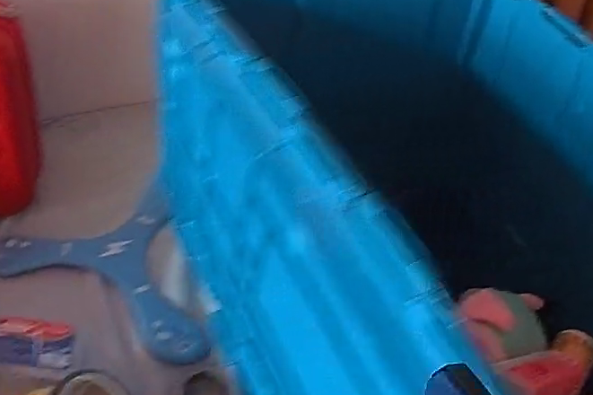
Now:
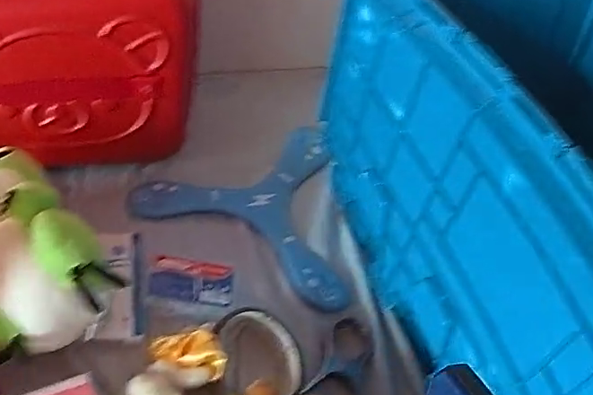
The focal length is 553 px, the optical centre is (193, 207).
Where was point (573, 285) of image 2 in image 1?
[368, 367]
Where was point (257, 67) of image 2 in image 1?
[127, 102]
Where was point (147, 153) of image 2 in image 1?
out of view
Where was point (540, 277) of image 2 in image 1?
[336, 354]
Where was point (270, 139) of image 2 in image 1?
[133, 179]
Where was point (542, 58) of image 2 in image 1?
[419, 63]
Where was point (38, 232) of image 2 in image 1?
out of view
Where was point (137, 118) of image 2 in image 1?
out of view
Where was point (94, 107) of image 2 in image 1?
out of view
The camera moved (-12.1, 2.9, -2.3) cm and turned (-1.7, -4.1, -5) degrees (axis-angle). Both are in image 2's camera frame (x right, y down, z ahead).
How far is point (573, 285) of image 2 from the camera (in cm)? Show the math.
In image 1: (368, 367)
Lens distortion: too large to triangulate
Depth: about 25.0 cm
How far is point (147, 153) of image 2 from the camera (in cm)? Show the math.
In image 1: out of view, so can't triangulate
Depth: about 63.2 cm
